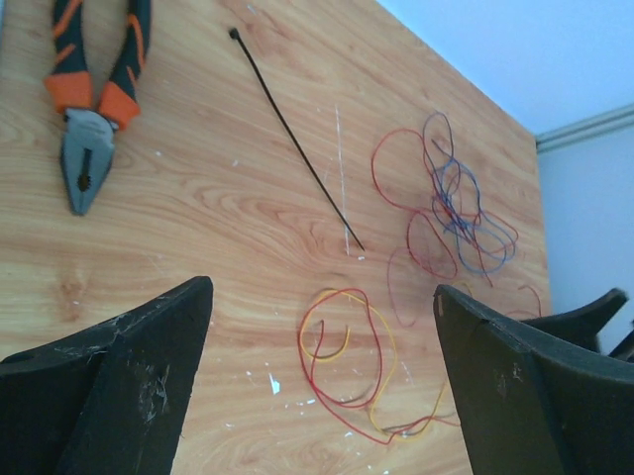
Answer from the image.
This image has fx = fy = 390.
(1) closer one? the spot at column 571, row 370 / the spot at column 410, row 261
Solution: That would be the spot at column 571, row 370.
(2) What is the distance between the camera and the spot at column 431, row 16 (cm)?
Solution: The depth is 55.5 centimeters.
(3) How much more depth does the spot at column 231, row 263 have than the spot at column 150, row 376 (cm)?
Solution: Around 21.6 centimeters deeper.
